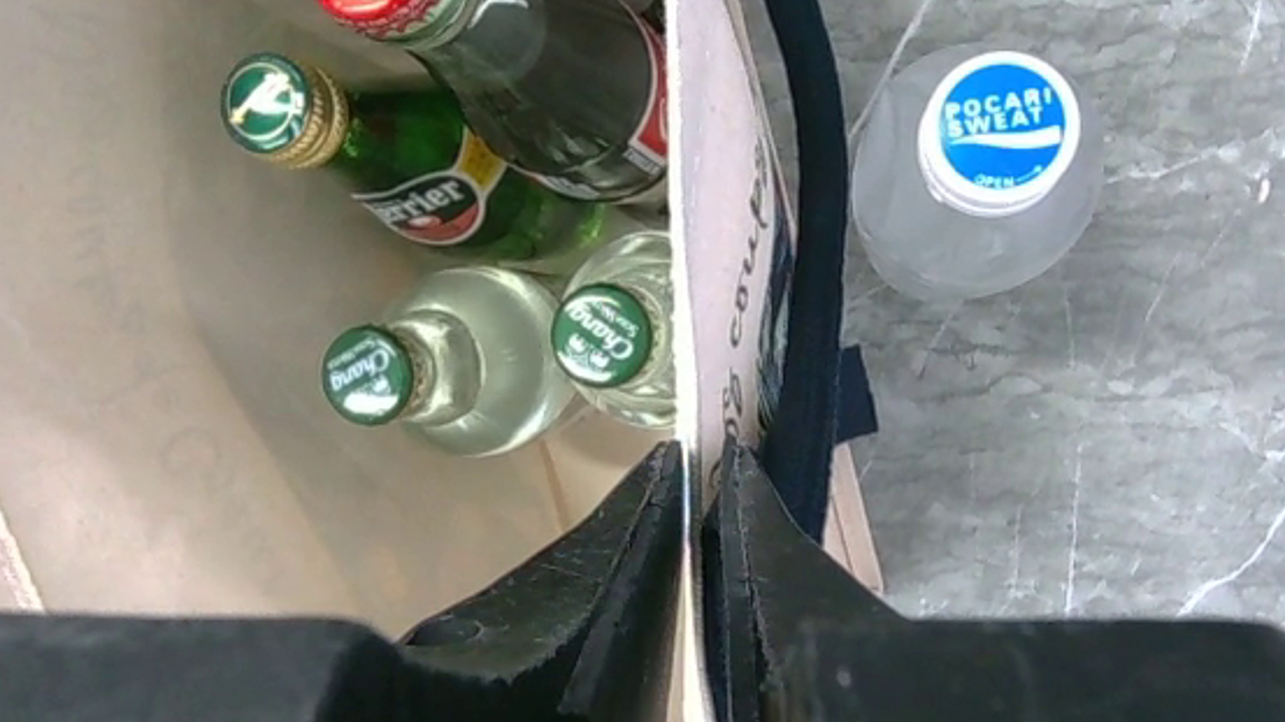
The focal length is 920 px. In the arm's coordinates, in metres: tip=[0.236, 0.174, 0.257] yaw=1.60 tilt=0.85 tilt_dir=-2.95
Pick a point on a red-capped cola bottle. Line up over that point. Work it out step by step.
Red-capped cola bottle: at (556, 73)
Spot straight below the gripper: (697, 465)
Error right in the picture ≈ -0.048 m
Error up in the picture ≈ 0.081 m
Picture right, in the arm's axes = (cos(yaw), sin(yaw)) = (cos(1.60), sin(1.60)) = (-0.029, 1.000)
Picture up, in the arm's axes = (-sin(yaw), cos(yaw)) = (-1.000, -0.029)
Move = error right · picture right + error up · picture up = -0.048 · (-0.029, 1.000) + 0.081 · (-1.000, -0.029) = (-0.080, -0.050) m
Goal = tip + move = (0.236, 0.174) + (-0.080, -0.050) = (0.156, 0.124) m
Length of the move = √((-0.080)² + (-0.050)²) = 0.094 m
Lined up before the move (within 0.02 m)? 0.094 ≥ 0.02, so no
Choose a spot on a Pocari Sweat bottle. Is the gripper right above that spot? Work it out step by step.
Pocari Sweat bottle: at (979, 172)
Spot straight below the gripper: (697, 465)
Error right in the picture ≈ 0.048 m
Error up in the picture ≈ 0.053 m
Picture right, in the arm's axes = (cos(yaw), sin(yaw)) = (cos(1.60), sin(1.60)) = (-0.029, 1.000)
Picture up, in the arm's axes = (-sin(yaw), cos(yaw)) = (-1.000, -0.029)
Move = error right · picture right + error up · picture up = 0.048 · (-0.029, 1.000) + 0.053 · (-1.000, -0.029) = (-0.054, 0.046) m
Goal = tip + move = (0.236, 0.174) + (-0.054, 0.046) = (0.182, 0.220) m
Length of the move = √((-0.054)² + 0.046²) = 0.071 m
Lined up (within 0.02 m)? 0.071 ≥ 0.02, so no
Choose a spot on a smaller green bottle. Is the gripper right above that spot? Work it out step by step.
Smaller green bottle: at (400, 147)
Spot straight below the gripper: (697, 465)
Error right in the picture ≈ -0.112 m
Error up in the picture ≈ 0.073 m
Picture right, in the arm's axes = (cos(yaw), sin(yaw)) = (cos(1.60), sin(1.60)) = (-0.029, 1.000)
Picture up, in the arm's axes = (-sin(yaw), cos(yaw)) = (-1.000, -0.029)
Move = error right · picture right + error up · picture up = -0.112 · (-0.029, 1.000) + 0.073 · (-1.000, -0.029) = (-0.070, -0.114) m
Goal = tip + move = (0.236, 0.174) + (-0.070, -0.114) = (0.166, 0.060) m
Length of the move = √((-0.070)² + (-0.114)²) = 0.134 m
Lined up (within 0.02 m)? 0.134 ≥ 0.02, so no
